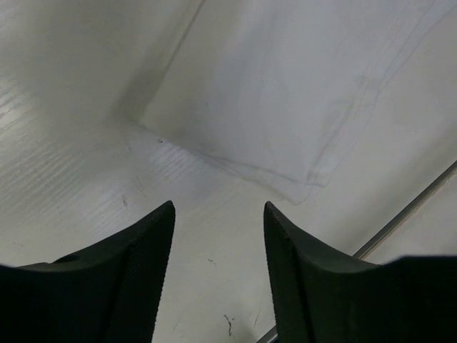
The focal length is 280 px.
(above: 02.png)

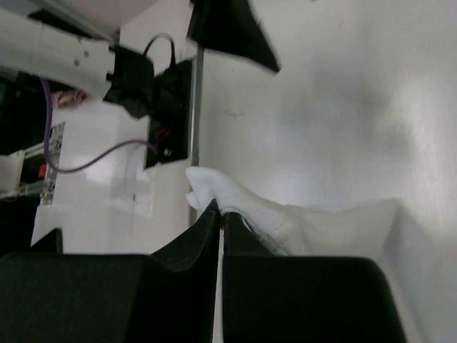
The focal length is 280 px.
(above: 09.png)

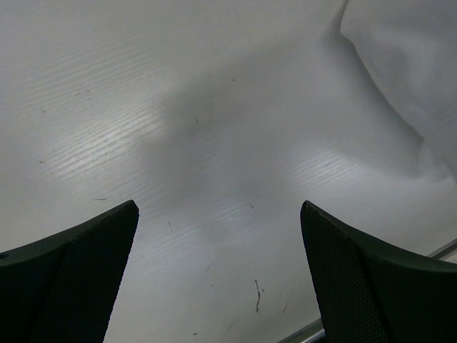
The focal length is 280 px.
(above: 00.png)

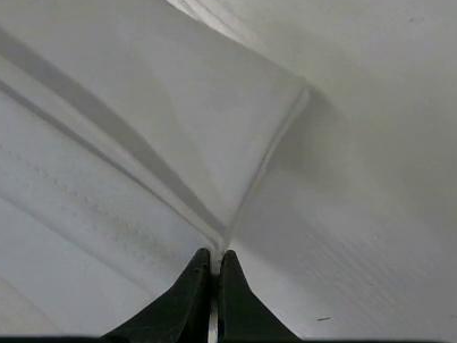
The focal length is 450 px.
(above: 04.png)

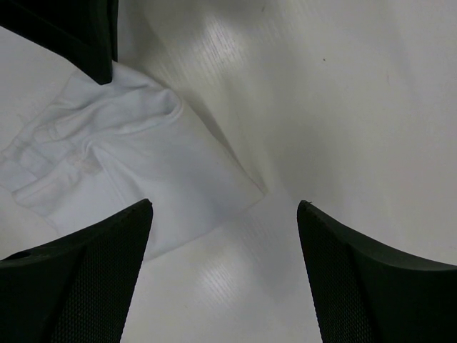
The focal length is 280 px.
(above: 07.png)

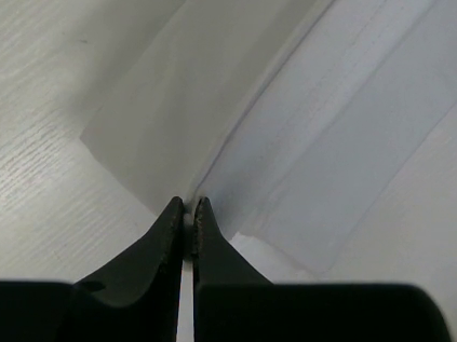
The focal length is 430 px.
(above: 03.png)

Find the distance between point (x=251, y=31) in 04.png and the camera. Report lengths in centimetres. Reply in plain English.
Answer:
22.4 centimeters from the camera.
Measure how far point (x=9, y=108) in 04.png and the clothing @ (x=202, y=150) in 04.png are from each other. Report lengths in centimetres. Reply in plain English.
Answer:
Around 10.3 centimeters.
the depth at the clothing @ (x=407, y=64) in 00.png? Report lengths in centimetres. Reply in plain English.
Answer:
29.1 centimeters or so.
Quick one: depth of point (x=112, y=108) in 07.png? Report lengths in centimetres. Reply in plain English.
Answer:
Roughly 23.0 centimeters from the viewpoint.
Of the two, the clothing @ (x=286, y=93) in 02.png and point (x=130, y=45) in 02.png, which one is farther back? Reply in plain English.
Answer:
Looks like the clothing @ (x=286, y=93) in 02.png.
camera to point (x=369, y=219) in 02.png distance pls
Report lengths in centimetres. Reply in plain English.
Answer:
Approximately 35.4 centimeters.
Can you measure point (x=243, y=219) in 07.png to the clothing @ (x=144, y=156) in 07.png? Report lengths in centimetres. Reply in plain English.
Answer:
About 11.7 centimeters apart.
